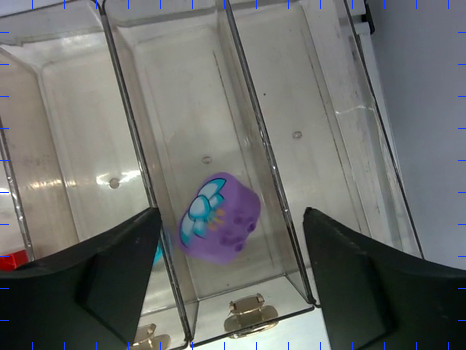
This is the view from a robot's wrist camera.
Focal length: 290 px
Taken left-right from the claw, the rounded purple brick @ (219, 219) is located 0.008m to the left.
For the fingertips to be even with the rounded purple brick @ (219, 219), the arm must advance 0.023m.
